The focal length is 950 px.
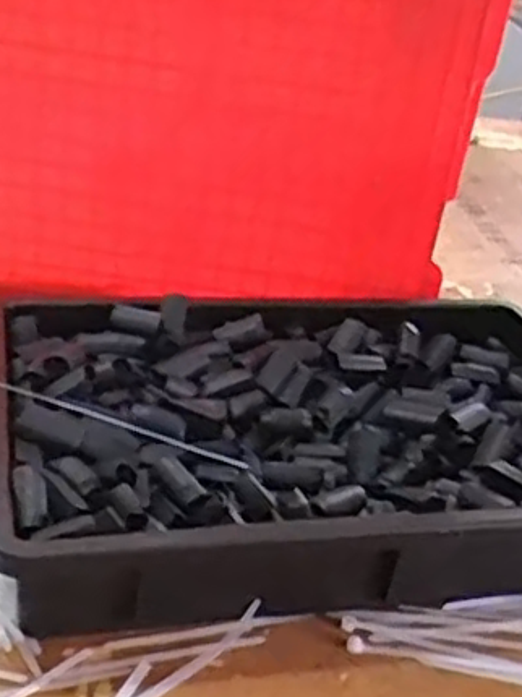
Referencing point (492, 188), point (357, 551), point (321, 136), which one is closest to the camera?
point (357, 551)

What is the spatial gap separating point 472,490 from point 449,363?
0.454 feet

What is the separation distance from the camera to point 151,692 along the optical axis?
41.8 centimetres

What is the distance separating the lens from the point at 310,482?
507 mm

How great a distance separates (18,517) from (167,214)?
33.1 cm

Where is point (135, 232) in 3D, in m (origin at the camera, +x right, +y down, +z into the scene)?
(-0.093, -0.086, 0.704)

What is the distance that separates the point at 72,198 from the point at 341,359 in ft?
0.782

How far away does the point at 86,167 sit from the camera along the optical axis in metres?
0.680

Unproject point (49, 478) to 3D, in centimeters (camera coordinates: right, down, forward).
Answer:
(-9.8, 6.1, 44.2)

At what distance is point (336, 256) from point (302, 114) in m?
0.109

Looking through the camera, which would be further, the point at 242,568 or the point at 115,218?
the point at 115,218

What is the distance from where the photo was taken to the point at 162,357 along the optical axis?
22.63 inches

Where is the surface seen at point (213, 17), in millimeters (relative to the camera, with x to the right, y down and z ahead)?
(-31, -216, 619)

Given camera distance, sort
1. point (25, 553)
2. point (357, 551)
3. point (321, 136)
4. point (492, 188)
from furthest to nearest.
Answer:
point (492, 188)
point (321, 136)
point (357, 551)
point (25, 553)

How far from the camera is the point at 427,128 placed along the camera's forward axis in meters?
0.633

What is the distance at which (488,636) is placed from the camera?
0.472 meters

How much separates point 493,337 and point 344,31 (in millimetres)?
228

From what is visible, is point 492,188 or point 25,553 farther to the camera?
point 492,188

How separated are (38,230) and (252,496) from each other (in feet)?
1.055

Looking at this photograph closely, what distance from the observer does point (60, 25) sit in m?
0.626

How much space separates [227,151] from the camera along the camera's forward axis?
2.186 ft

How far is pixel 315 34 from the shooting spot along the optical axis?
2.016ft

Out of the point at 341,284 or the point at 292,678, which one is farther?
the point at 341,284
